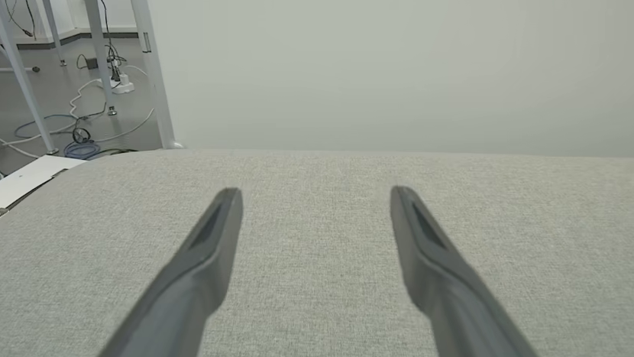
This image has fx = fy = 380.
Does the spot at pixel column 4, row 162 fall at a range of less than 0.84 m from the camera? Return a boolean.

False

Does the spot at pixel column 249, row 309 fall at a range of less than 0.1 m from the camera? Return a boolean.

False

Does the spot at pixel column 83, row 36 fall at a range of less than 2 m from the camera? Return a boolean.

False

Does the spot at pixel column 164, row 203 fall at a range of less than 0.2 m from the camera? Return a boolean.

False

